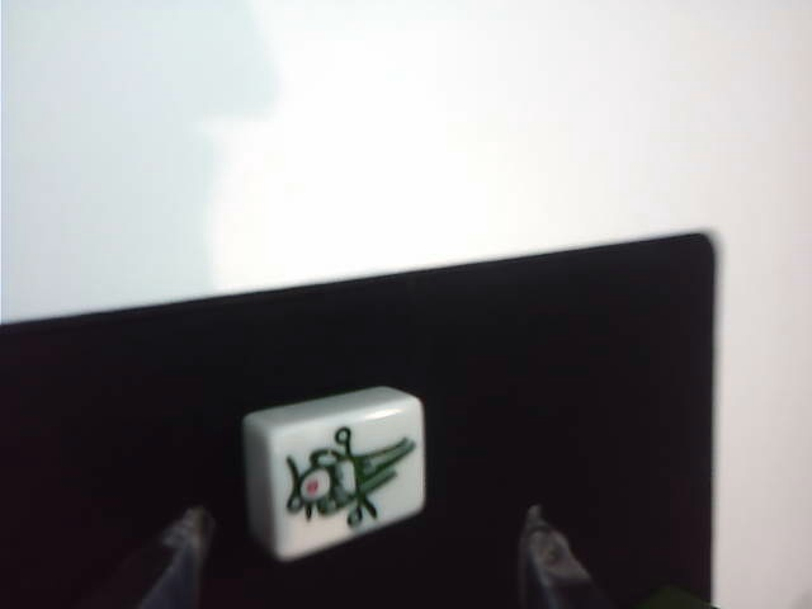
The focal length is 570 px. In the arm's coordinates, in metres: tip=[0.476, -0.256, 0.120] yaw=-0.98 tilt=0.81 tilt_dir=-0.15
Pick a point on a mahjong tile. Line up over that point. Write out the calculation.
Mahjong tile: pixel (336, 471)
Going straight down, the gripper lands at: (248, 470)
Error right in the image ≈ 0.020 m
Error up in the image ≈ 0.000 m
Image right, in the arm's axes = (cos(yaw), sin(yaw)) = (cos(-0.98), sin(-0.98)) = (0.557, -0.830)
Image up, in the arm's axes = (-sin(yaw), cos(yaw)) = (0.830, 0.557)
Move = error right × image right + error up × image up = 0.020 × (0.557, -0.830) + 0.000 × (0.830, 0.557) = (0.011, -0.017) m
New position = tip + move = (0.476, -0.256) + (0.011, -0.017) = (0.487, -0.273) m
Distance to move = √(0.011² + (-0.017)²) = 0.02025 m
Lined up before moving (within 0.02 m)? 0.02025 ≥ 0.02, so no
